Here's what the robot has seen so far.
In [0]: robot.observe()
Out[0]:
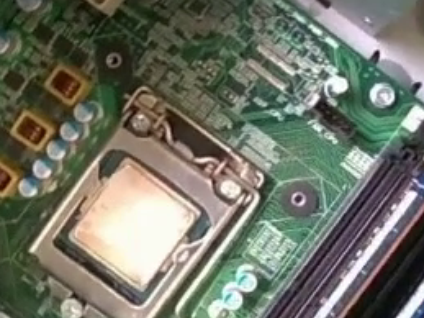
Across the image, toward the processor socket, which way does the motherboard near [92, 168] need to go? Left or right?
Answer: right
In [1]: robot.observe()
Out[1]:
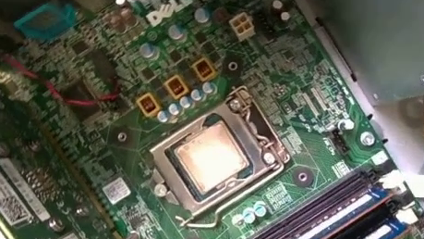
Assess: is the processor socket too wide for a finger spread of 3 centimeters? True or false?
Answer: True
